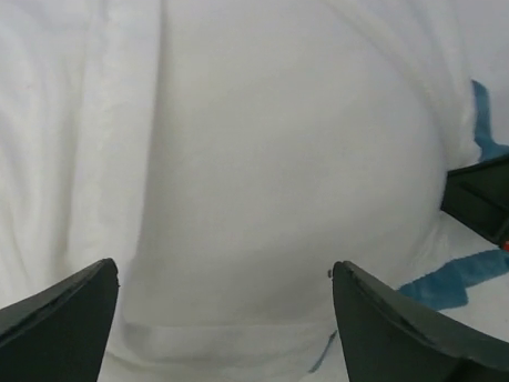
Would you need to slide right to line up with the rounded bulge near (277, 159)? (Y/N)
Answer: Y
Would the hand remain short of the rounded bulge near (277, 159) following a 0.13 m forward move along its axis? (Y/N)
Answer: N
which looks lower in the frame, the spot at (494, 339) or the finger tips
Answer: the spot at (494, 339)
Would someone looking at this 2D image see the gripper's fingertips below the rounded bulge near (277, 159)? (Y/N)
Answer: Y
